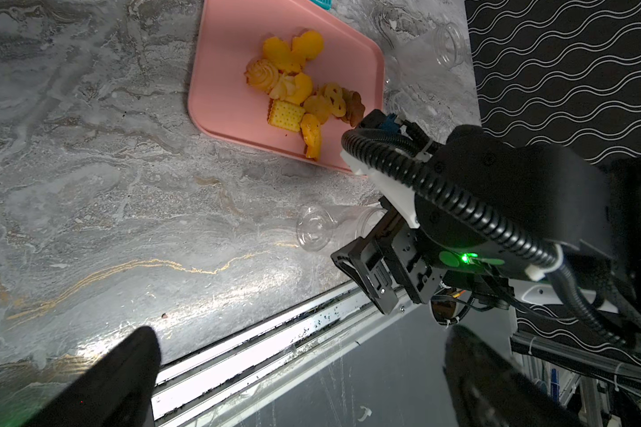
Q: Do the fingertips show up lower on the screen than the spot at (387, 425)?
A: no
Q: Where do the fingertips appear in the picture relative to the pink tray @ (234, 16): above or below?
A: below
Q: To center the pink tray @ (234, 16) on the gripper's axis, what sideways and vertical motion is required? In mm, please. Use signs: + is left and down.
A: (+86, -87)
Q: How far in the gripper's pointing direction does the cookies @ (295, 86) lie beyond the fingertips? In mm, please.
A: 336
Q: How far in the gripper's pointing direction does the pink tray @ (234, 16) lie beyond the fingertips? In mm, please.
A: 354
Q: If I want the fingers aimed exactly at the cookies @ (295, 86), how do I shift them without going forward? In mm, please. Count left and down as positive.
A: (+11, -11)
